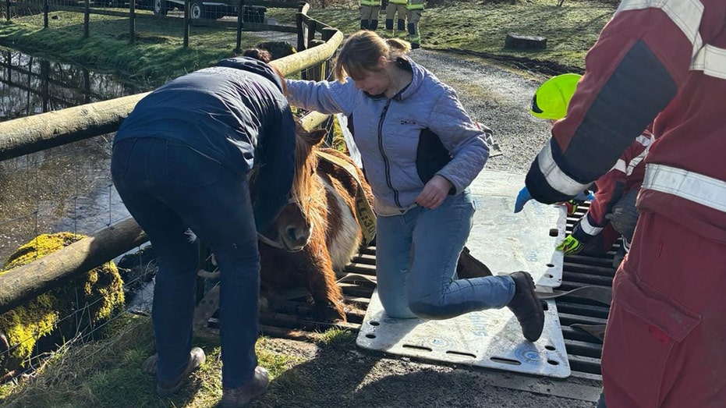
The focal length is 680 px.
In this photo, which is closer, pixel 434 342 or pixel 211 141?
pixel 211 141

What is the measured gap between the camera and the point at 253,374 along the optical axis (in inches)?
112

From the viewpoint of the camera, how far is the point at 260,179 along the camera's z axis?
9.57 feet

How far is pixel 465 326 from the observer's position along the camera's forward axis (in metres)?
3.68

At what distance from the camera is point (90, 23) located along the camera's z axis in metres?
18.3

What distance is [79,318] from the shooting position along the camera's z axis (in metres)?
3.81

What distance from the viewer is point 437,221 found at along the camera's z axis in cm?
328

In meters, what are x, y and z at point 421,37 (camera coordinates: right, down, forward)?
(1.35, -3.86, 15.73)

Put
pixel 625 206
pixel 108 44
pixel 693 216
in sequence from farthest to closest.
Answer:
pixel 108 44 > pixel 625 206 > pixel 693 216

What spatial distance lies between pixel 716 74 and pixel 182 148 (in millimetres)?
1663

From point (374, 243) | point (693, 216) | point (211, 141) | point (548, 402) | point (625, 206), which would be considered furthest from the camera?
point (374, 243)

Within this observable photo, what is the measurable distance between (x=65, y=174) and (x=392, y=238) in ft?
19.6

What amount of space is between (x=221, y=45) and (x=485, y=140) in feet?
39.8

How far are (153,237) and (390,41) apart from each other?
140 cm

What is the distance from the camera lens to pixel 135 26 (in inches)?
712

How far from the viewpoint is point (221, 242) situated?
259cm

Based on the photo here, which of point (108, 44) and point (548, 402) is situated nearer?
point (548, 402)

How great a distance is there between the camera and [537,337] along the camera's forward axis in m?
3.49

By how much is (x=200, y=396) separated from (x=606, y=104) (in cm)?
213

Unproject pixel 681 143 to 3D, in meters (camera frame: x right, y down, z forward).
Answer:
(0.79, -0.15, 1.70)

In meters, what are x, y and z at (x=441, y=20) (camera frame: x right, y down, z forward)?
(2.09, -4.86, 18.03)

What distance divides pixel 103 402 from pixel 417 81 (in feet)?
6.46
